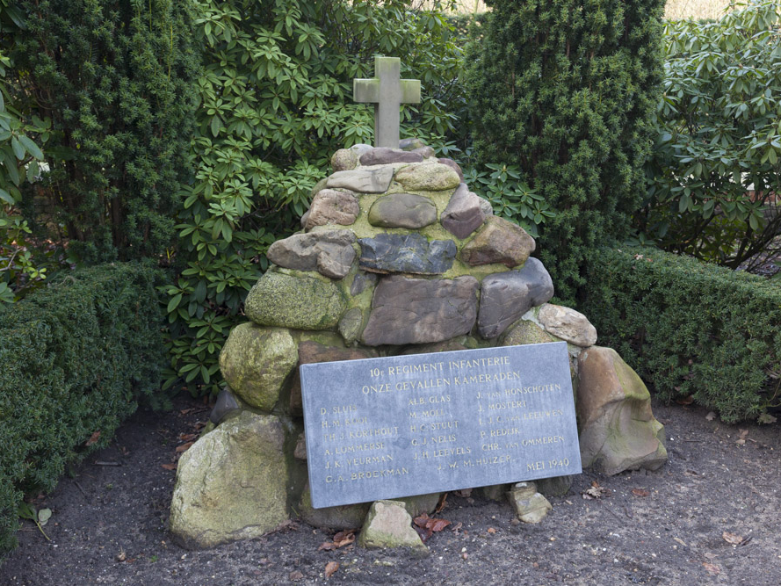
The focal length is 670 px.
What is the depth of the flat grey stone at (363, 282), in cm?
354.8
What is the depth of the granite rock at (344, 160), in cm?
400.4
